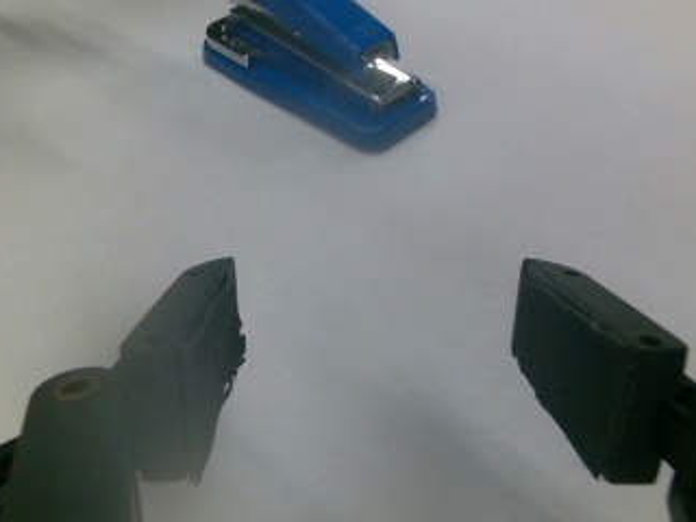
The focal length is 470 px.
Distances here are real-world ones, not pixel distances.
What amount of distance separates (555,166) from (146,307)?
0.559 ft

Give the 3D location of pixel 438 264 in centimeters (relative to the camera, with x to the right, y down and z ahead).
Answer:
(3.2, 0.1, 16.9)

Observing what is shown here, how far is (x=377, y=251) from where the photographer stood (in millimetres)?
173

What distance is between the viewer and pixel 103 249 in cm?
17.6

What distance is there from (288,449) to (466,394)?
53 mm

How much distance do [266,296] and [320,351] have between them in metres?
0.028

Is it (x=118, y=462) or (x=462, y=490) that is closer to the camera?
(x=118, y=462)

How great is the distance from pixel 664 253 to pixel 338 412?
12.9 cm

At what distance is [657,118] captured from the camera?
21.9cm

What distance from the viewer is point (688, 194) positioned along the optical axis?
0.188 m

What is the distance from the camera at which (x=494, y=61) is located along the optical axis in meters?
0.253

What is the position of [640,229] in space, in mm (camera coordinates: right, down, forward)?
(108, -12, 177)

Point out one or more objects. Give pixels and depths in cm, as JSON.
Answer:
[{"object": "stapler", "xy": [325, 66], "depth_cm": 21.4}]

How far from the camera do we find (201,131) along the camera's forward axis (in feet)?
0.723

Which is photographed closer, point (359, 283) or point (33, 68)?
point (359, 283)

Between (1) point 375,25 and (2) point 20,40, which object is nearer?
(1) point 375,25

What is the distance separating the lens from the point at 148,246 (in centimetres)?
17.7

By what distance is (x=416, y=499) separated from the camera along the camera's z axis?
0.398ft
